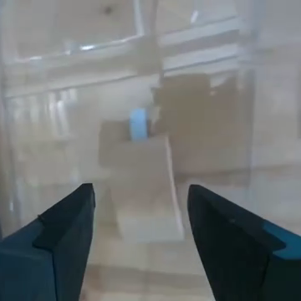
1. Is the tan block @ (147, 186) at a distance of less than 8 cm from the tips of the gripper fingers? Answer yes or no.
Yes.
